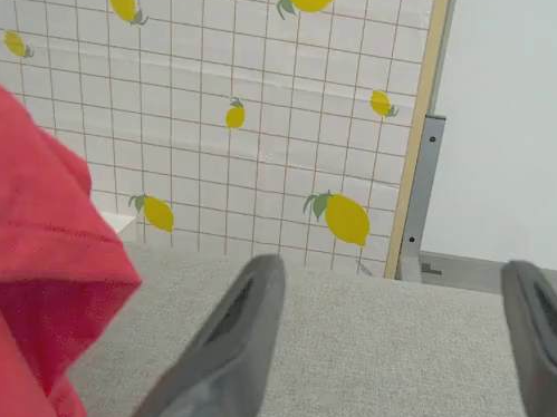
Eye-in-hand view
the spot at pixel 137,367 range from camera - 33.4 cm
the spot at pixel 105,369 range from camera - 33.0 cm
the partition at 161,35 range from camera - 91.1 cm
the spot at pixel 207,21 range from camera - 88.8 cm
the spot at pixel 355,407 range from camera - 31.2 cm
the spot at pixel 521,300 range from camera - 8.9 cm
